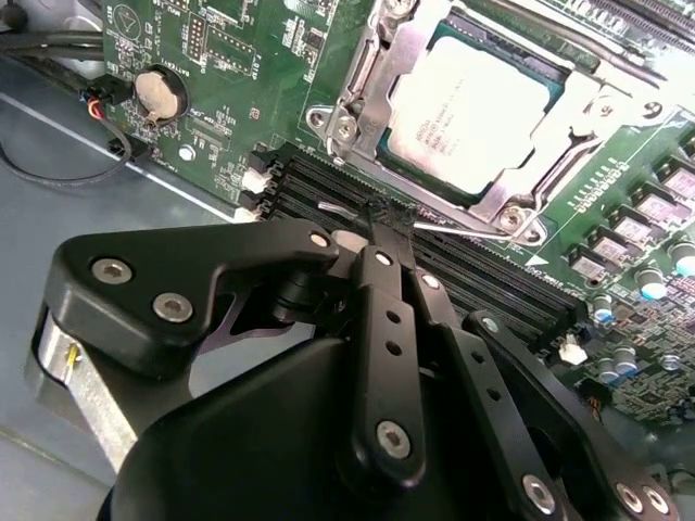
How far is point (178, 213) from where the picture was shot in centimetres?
19.7

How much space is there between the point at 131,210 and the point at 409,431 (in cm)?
16.8

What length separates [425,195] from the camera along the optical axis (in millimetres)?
169

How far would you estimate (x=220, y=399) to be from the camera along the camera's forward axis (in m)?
0.06

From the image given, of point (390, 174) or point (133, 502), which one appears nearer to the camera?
point (133, 502)

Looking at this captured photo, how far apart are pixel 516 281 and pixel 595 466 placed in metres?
0.11

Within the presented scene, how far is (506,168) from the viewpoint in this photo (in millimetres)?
146

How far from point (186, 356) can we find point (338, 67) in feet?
0.39

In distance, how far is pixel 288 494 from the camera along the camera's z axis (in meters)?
0.06

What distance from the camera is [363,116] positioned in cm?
15.1

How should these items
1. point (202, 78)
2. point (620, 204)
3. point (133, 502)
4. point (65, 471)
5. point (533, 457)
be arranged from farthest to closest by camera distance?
point (202, 78)
point (620, 204)
point (65, 471)
point (533, 457)
point (133, 502)

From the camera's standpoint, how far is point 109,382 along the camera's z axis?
0.215 feet

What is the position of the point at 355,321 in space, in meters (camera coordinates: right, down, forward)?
(0.002, 0.013, 0.090)

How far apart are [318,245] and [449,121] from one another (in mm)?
66

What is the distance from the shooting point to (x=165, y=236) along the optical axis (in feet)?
0.28

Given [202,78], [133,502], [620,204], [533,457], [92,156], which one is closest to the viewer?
[133,502]

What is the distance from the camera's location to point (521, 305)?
0.19 metres

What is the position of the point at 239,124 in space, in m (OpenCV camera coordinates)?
(-0.044, -0.056, 0.179)

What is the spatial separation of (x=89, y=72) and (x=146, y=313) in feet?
0.64

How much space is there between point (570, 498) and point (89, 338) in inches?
3.62

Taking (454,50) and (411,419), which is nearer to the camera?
(411,419)

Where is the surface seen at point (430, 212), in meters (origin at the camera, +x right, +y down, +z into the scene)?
(0.034, -0.019, 0.175)

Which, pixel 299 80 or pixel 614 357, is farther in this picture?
pixel 614 357
